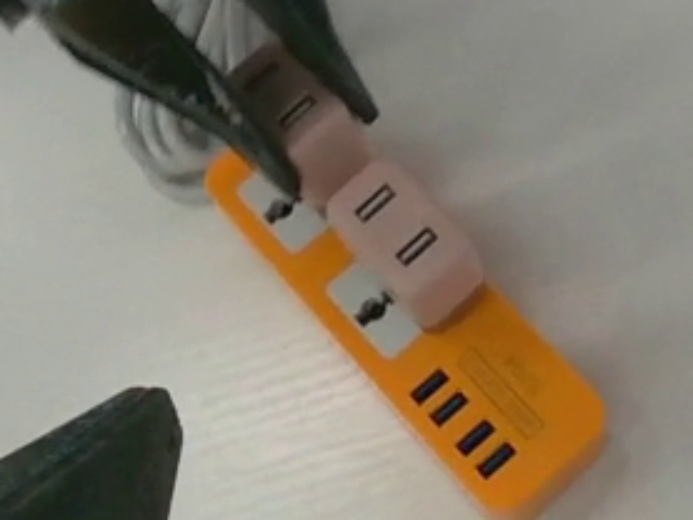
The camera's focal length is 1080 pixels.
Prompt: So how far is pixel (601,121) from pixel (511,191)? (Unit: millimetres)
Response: Straight line: 42 mm.

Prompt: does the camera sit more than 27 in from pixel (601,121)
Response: no

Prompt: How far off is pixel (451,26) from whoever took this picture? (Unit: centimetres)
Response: Around 42 cm.

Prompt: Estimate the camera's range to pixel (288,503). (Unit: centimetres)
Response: 37 cm, roughly.

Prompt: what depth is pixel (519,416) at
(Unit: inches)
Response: The depth is 13 in.

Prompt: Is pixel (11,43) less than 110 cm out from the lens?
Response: yes

